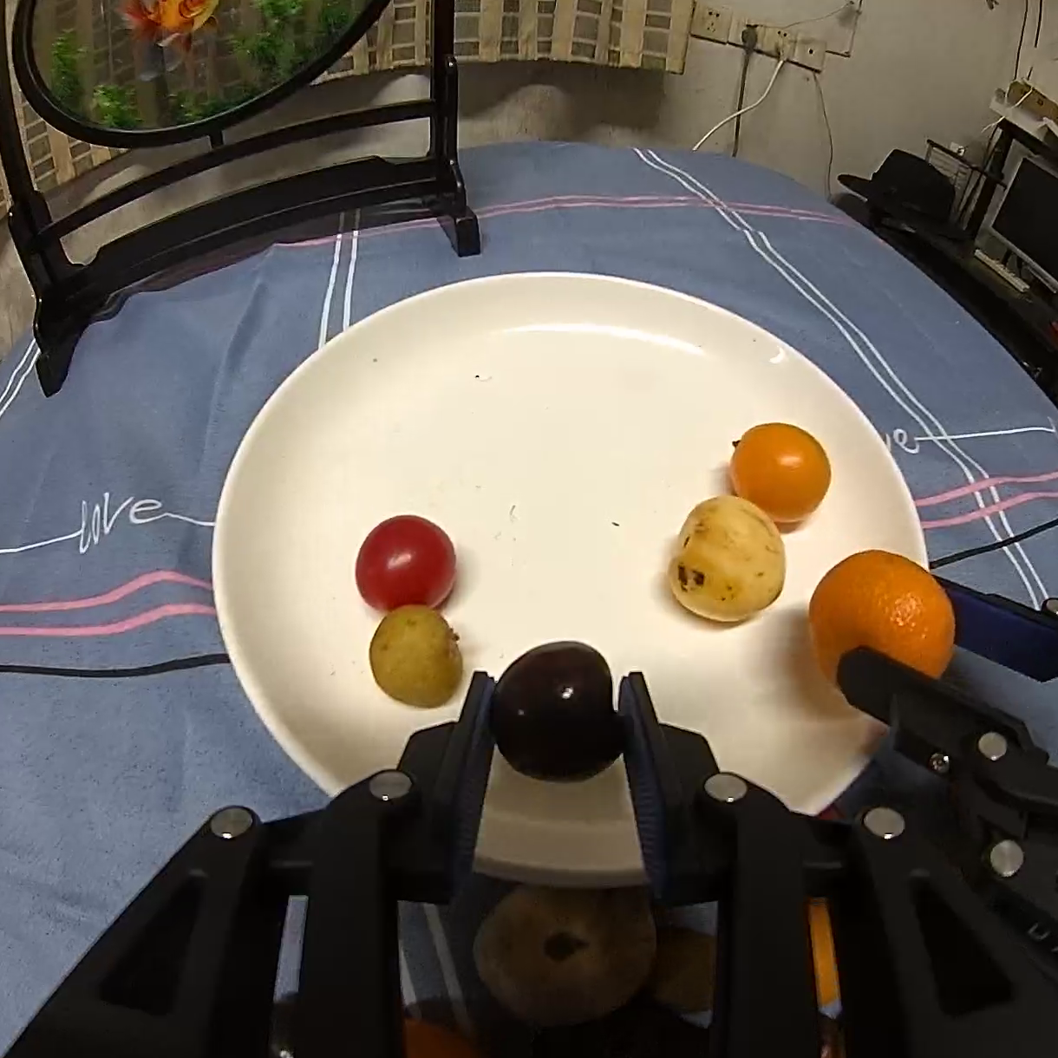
Prompt: Measuring x from the photo's centre, increasing to the right, is the pale spotted fruit at (726, 558)'s horizontal error positive or negative?
Response: positive

Prompt: To put a marker next to the dark purple plum at (555, 708) on the side farthest from the pale spotted fruit at (726, 558), should it go on the right or left of the dark purple plum at (555, 708) in the photo?
Response: left

Prompt: To increase the gap between the small orange fruit at (780, 471) and the red cherry tomato at (404, 562) by moving only the small orange fruit at (780, 471), do I sweep it left or right in the image?
Response: right

Prompt: If the robot exchanged the positions of the small orange fruit at (780, 471) and the dark purple plum at (555, 708), would the small orange fruit at (780, 471) appear on the right or left of the dark purple plum at (555, 708)?
Response: left

